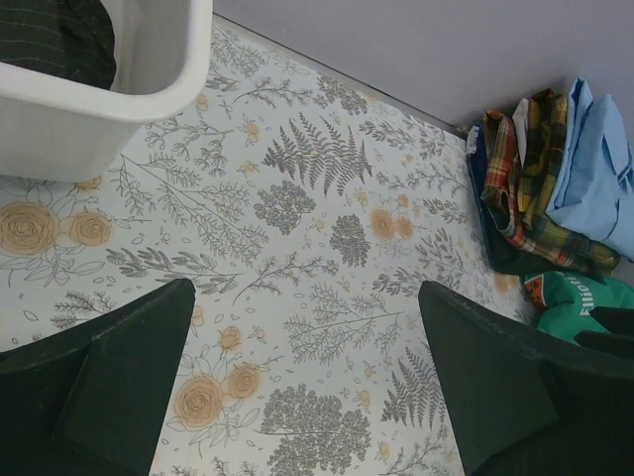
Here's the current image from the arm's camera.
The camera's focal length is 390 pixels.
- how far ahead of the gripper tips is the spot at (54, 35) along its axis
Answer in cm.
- 18.1 cm
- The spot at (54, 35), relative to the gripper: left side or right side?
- left
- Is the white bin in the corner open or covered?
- The white bin is open at the top.
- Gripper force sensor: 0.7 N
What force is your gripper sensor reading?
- 0.7 N
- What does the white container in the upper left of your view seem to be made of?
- Plastic
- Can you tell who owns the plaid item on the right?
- No, I can't tell from the photo who owns it.
